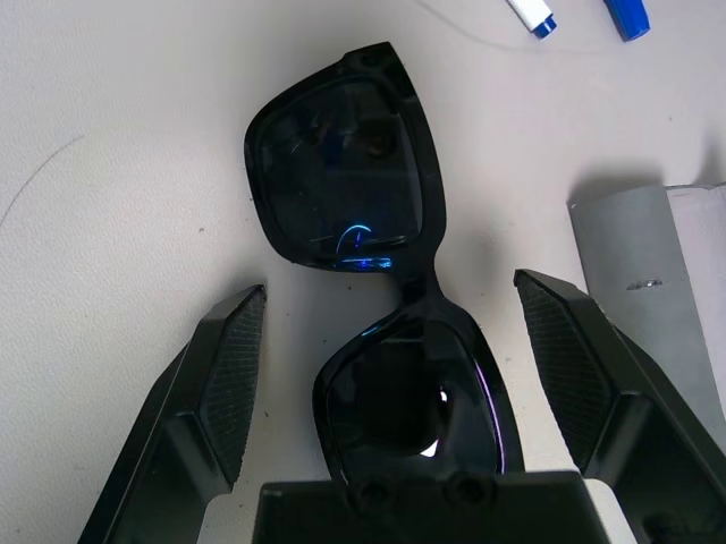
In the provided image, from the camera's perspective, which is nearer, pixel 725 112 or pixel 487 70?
pixel 487 70

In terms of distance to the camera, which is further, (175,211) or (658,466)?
(175,211)

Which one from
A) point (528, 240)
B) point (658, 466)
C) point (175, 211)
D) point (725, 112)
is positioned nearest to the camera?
point (658, 466)

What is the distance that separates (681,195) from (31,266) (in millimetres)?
257

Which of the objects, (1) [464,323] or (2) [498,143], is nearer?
(1) [464,323]

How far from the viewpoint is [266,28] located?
14.7 centimetres

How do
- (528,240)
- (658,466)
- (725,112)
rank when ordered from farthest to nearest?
(725,112)
(528,240)
(658,466)

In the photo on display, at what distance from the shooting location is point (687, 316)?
0.513 feet

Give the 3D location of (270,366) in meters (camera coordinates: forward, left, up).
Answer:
(0.131, 0.025, -0.028)

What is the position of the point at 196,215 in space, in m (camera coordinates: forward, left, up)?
(0.130, 0.047, 0.016)

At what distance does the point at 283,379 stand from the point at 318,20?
0.398ft

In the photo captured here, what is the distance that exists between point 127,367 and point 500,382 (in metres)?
0.104

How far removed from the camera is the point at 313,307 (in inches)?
5.45

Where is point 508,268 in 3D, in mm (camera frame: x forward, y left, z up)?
(166, -57, 1)

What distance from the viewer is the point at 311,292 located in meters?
0.139

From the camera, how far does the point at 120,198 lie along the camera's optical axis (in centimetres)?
12.3

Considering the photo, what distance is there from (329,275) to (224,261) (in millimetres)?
33

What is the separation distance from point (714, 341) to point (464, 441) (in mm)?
149

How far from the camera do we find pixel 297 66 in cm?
14.8

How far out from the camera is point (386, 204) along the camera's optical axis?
0.131 meters

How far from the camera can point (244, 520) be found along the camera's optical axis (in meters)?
0.122

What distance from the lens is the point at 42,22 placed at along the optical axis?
0.124 metres

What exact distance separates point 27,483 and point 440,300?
11.4cm
